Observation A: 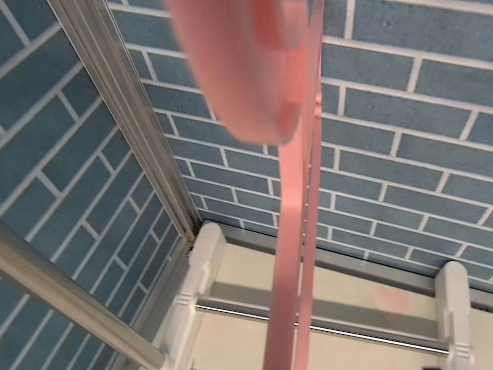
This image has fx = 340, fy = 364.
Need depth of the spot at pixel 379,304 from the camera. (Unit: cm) 47.9
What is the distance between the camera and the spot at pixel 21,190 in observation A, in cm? 36.8
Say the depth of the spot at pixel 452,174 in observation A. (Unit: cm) 34.3
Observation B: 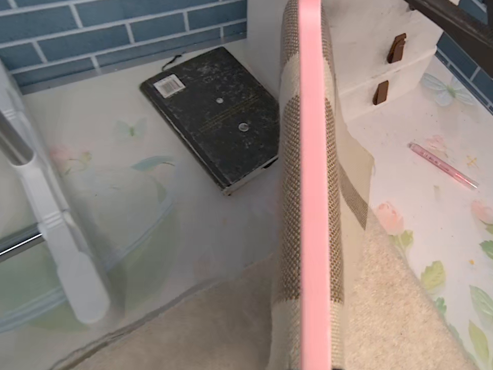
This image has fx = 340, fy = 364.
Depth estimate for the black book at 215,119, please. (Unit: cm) 51.3
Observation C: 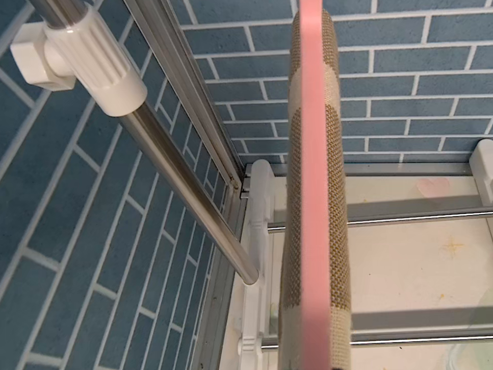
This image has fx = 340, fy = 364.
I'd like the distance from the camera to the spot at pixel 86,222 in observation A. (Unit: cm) 45.0
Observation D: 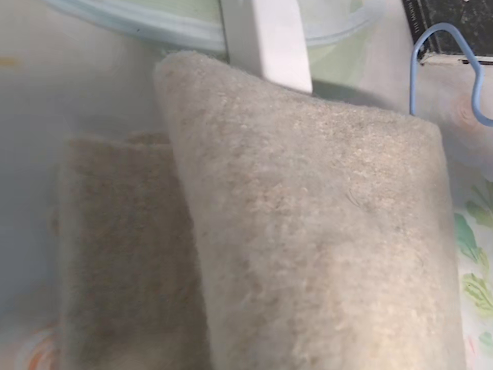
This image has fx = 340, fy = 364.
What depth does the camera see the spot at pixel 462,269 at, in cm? 27.9
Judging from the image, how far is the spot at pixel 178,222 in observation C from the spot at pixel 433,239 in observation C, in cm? 37.6
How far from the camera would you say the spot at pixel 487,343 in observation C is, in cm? 39.3
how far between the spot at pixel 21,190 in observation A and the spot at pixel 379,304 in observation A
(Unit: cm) 44.7
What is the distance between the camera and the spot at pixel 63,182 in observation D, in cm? 17.5
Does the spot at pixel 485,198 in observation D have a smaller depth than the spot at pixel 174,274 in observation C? Yep
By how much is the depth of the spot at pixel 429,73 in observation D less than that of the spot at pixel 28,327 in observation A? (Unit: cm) 10.1
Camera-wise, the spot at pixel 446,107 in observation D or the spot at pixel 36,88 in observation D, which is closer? spot at pixel 36,88 in observation D
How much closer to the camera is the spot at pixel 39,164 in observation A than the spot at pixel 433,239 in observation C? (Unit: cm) 9.9
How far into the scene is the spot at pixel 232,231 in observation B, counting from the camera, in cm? 45.1
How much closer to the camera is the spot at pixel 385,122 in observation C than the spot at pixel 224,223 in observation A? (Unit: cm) 11.2
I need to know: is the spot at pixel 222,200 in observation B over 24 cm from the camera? Yep
